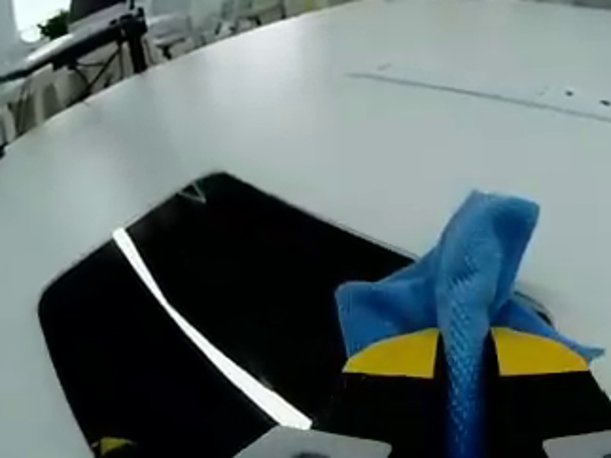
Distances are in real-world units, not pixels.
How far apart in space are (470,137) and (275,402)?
209 mm

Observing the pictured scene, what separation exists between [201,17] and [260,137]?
15.962 feet

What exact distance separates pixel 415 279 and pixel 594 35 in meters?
0.55

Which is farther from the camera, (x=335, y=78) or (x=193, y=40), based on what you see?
(x=193, y=40)

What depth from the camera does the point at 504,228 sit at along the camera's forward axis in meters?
0.12

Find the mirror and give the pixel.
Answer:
(197, 305)

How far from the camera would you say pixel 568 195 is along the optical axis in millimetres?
177

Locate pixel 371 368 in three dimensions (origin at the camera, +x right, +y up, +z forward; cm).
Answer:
(1.3, -3.3, 9.0)

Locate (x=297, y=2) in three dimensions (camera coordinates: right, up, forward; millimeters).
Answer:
(-216, 2261, 3668)

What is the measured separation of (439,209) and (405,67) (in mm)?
258

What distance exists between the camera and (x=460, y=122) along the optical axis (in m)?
0.27

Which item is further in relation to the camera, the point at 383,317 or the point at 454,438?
the point at 383,317

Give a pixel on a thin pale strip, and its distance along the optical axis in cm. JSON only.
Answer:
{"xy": [498, 95], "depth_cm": 29.1}

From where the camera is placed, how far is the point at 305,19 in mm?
790

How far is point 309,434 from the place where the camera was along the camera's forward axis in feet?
0.23

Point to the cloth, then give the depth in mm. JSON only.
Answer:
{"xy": [464, 271], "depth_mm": 113}

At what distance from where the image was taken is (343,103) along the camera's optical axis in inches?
13.31

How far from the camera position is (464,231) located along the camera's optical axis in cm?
12.0

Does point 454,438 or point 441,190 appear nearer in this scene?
point 454,438

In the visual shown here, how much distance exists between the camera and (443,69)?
0.37 m
